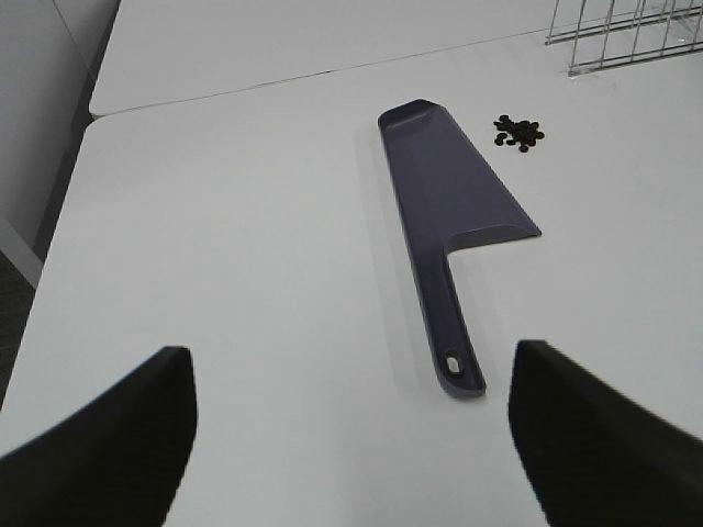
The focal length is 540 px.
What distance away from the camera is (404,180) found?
0.516 meters

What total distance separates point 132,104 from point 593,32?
55.5 cm

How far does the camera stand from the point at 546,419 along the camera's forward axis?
102 millimetres

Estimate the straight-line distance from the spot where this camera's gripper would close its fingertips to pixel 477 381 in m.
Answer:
0.275

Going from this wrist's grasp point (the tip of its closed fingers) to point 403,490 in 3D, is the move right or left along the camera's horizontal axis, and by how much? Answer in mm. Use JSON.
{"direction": "right", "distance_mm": 34}

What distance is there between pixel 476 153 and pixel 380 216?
0.398 feet

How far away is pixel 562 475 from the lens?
0.317 ft

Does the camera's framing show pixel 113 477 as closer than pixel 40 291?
Yes

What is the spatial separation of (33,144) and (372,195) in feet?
1.464

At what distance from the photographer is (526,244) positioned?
1.495ft

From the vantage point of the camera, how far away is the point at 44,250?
2.154 feet

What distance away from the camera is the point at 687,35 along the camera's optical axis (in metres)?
0.620

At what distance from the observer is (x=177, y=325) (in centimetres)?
44.4

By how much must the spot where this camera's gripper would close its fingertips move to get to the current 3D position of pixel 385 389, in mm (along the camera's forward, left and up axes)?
(265, -25, -75)

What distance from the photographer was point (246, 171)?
55.7 cm

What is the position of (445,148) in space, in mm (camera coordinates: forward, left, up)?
(539, -95, 90)

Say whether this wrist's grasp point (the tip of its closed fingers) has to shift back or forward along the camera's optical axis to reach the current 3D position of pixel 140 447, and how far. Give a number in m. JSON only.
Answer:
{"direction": "back", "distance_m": 0.029}

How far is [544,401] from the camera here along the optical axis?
4.05 inches

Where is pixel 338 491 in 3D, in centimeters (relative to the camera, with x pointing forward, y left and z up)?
(34.4, 0.7, -15.9)

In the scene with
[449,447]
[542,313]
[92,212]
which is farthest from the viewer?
[92,212]

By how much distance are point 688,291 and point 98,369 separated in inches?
17.82

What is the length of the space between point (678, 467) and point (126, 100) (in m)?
0.703

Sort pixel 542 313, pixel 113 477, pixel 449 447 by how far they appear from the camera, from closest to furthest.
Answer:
pixel 113 477
pixel 449 447
pixel 542 313

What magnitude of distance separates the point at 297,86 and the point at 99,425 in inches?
23.62

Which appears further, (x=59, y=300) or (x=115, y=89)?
(x=115, y=89)

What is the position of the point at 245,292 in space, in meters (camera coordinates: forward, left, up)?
(0.457, 0.088, -0.045)

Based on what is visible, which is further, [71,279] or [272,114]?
[272,114]
